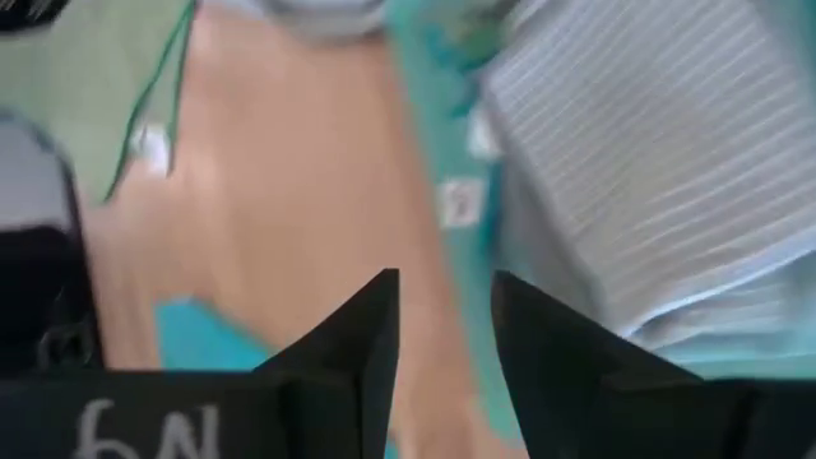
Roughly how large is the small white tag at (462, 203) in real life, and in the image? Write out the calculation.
Actual size ≈ 2.7 cm
Edge pixels: (462, 179), (462, 227)
Size in the image = 227 - 179 = 48 px
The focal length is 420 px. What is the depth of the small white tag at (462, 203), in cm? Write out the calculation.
Depth = focal length * actual size / size in the image = 420 * 2.7 / 48 = 23.6 cm
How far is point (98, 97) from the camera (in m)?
0.482
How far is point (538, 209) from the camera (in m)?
0.224
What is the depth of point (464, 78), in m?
0.248
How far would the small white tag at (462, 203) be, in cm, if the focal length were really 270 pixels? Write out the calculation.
Depth = focal length * actual size / size in the image = 270 * 2.7 / 48 = 15.2 cm
